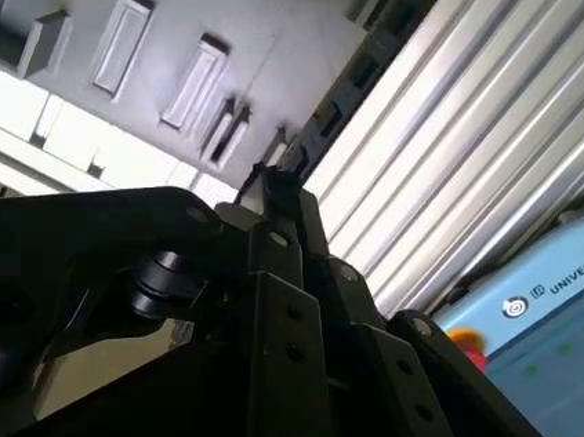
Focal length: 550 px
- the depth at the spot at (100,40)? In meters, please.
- It's 0.298m away.
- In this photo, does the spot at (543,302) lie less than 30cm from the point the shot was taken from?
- No.
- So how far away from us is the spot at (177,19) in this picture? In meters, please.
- 0.301m, roughly.
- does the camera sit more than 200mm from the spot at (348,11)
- Yes.
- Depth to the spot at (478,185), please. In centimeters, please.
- 37.0cm from the camera.
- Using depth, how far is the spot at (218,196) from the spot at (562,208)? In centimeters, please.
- They're about 23.4cm apart.
